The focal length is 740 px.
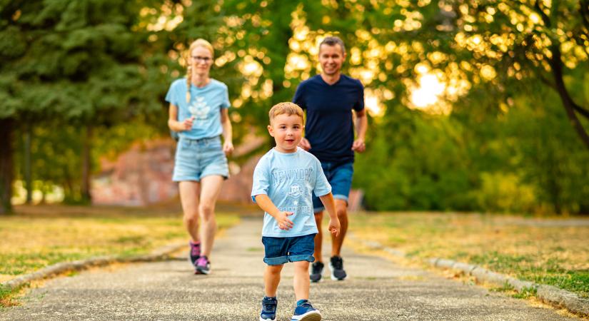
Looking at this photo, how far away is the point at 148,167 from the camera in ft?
152

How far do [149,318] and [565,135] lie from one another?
19751 millimetres

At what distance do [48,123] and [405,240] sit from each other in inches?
492

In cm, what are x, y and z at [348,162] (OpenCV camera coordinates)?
(53, 2, 736)

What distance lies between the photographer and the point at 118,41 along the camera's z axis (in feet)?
68.8

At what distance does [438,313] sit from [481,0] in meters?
6.81

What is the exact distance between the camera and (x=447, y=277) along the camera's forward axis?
26.5ft

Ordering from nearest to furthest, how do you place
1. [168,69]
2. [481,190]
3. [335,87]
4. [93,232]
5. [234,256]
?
[335,87]
[234,256]
[93,232]
[168,69]
[481,190]

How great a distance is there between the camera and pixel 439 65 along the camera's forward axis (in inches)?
607

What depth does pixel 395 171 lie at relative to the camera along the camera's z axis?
3222 centimetres

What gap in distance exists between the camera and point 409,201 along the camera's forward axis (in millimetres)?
32719

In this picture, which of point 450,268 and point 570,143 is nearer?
point 450,268

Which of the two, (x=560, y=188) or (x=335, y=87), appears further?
(x=560, y=188)

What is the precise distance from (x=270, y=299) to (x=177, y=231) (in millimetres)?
10968

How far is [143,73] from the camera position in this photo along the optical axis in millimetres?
21047

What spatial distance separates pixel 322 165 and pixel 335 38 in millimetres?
1233

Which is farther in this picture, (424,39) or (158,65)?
(158,65)

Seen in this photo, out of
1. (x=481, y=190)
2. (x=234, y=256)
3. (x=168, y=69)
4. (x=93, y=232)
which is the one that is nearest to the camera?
(x=234, y=256)

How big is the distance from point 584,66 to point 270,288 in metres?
14.5

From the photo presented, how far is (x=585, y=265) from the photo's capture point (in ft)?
25.3

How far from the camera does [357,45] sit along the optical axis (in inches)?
856

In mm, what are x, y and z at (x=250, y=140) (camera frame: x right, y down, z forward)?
(-2429, -1078, 40781)

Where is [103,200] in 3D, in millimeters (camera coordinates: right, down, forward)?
(-12657, 2668, 49156)
